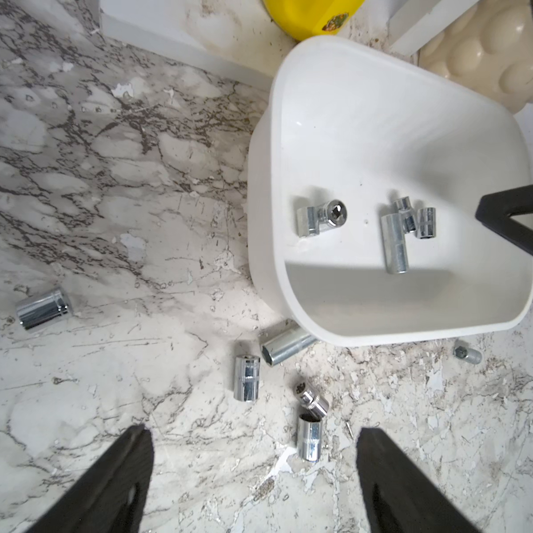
If the camera pans steadily, which direction, left or right, makes the cream plant pot near 492,50 drop out of view soonest? Format: JSON
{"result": "left"}
If I add a logo on one half, which half makes it overlap the part of the cream plant pot near 492,50, right or left? Format: JSON
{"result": "right"}
